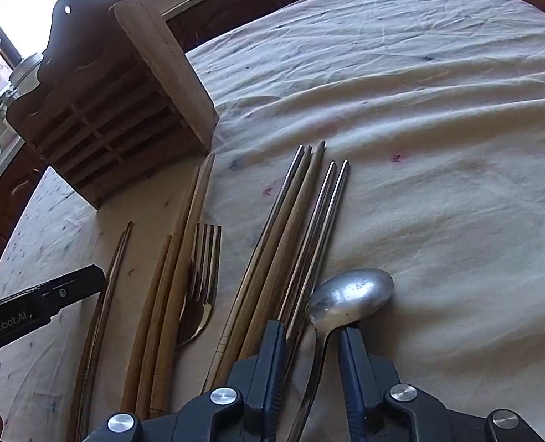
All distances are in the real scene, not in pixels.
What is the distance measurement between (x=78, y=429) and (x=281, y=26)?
18.90 inches

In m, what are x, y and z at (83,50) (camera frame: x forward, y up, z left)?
(0.209, 0.132, 0.148)

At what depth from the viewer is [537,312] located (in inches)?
3.52

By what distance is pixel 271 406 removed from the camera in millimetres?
78

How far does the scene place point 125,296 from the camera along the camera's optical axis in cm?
20.1

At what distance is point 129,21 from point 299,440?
0.256 metres

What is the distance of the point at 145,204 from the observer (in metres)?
0.259

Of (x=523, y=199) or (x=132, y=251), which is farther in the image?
(x=132, y=251)

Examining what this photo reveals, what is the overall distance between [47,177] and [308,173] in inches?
21.36

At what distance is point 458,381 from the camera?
9.1 centimetres

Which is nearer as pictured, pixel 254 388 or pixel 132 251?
pixel 254 388

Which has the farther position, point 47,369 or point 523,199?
point 47,369

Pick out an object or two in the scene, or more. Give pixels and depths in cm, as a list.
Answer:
- tablecloth (495, 140): 14.6 cm
- metal spoon (349, 292): 12.3 cm
- fork (202, 273): 17.3 cm

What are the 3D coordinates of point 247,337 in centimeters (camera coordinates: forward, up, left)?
(14.0, -5.0, 1.1)

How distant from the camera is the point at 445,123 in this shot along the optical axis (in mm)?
168

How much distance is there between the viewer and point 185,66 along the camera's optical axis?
261mm

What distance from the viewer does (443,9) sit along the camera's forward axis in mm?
273

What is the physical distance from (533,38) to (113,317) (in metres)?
0.374
